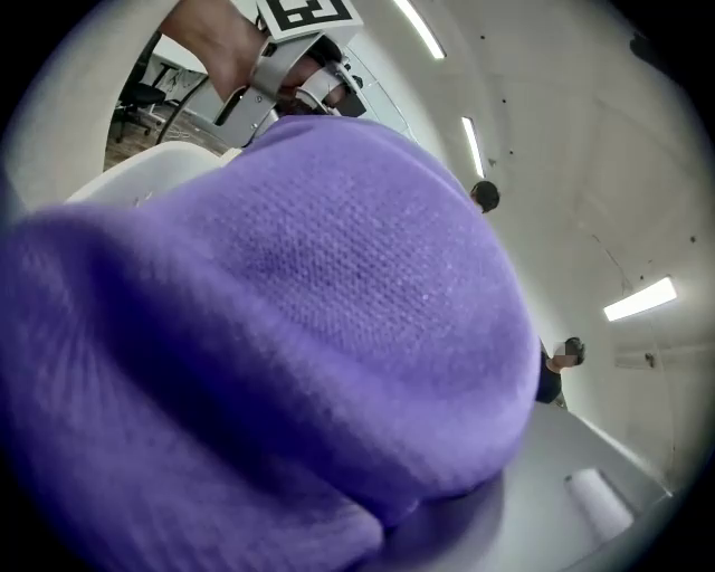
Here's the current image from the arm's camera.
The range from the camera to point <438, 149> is 2771 mm.
